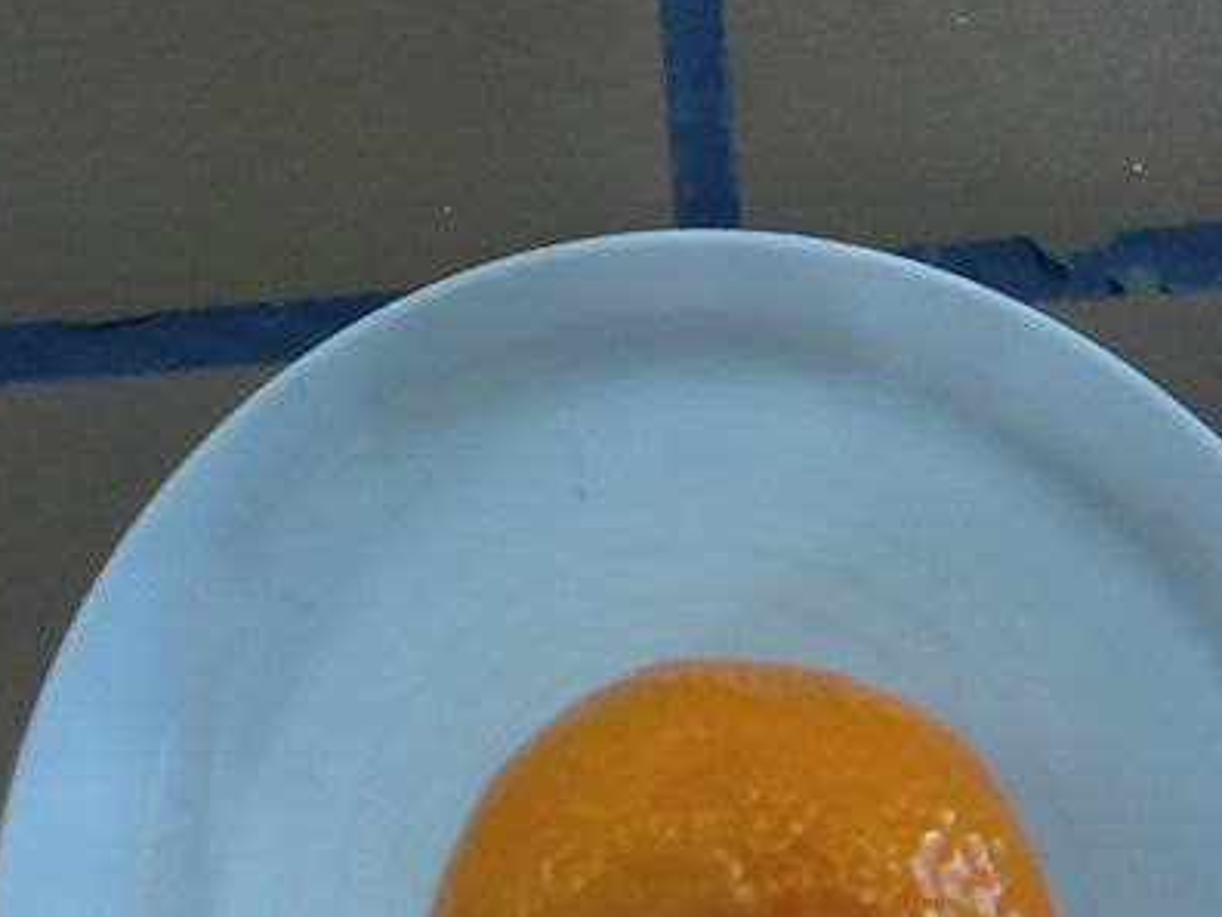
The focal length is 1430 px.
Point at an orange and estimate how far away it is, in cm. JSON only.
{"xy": [732, 853], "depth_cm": 15.3}
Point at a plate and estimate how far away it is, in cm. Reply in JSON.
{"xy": [288, 594], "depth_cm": 20.3}
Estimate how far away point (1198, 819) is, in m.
0.18
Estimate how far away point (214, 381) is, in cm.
22.0
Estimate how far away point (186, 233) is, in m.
0.23
